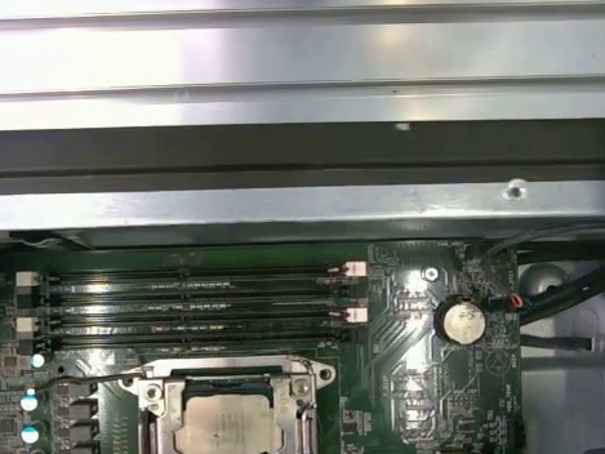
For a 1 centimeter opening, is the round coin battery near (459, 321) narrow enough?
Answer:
No
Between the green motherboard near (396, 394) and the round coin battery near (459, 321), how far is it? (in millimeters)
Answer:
Estimated: 46 millimeters.
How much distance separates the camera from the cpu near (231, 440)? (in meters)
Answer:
Around 0.240 meters.
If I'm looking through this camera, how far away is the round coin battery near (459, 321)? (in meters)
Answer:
Estimated at 0.244 meters.
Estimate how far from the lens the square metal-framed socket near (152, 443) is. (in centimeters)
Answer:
Roughly 24.2 centimeters from the viewpoint.
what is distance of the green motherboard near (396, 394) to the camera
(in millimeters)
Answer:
It's about 250 millimeters away.
